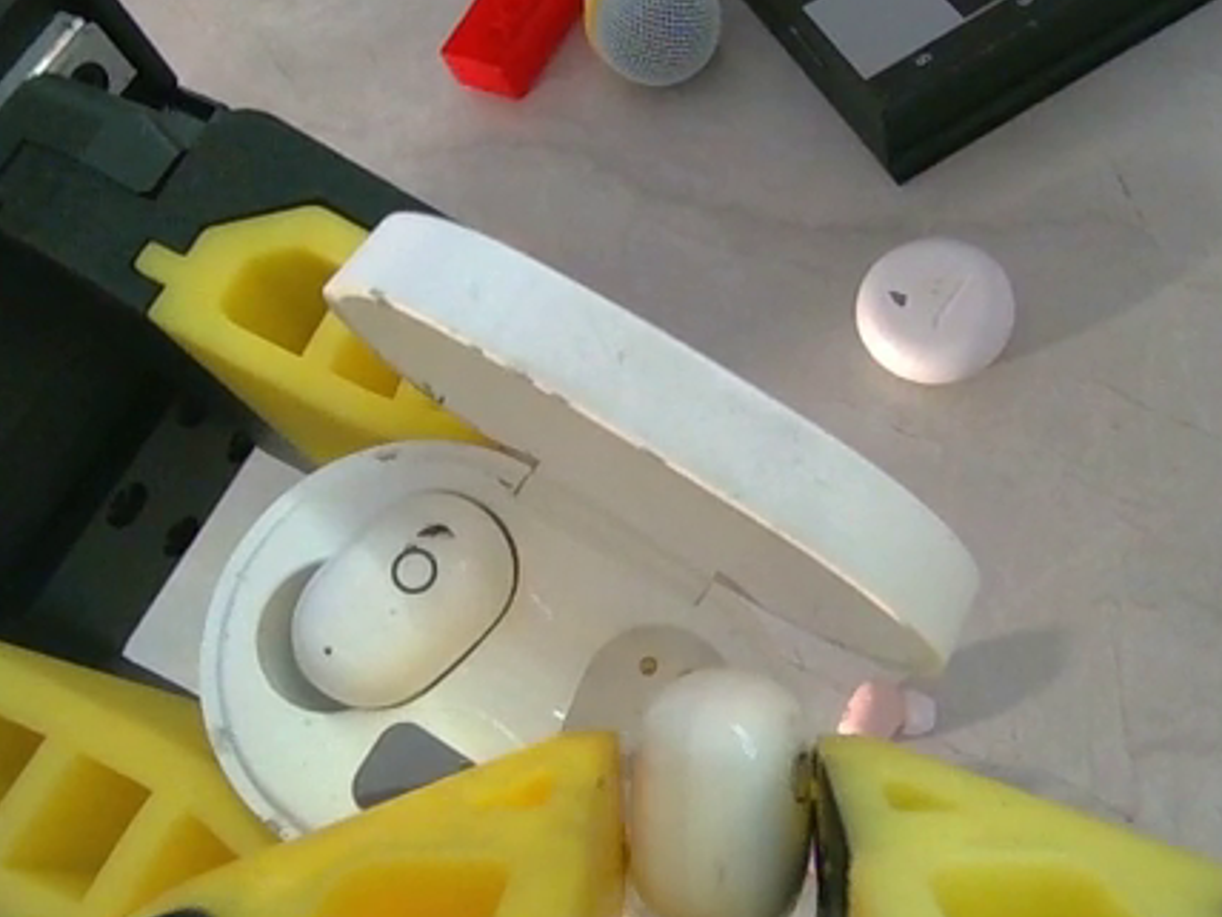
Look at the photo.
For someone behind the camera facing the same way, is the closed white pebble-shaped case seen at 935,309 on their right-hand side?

yes

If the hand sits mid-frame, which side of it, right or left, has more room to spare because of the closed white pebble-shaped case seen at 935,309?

left

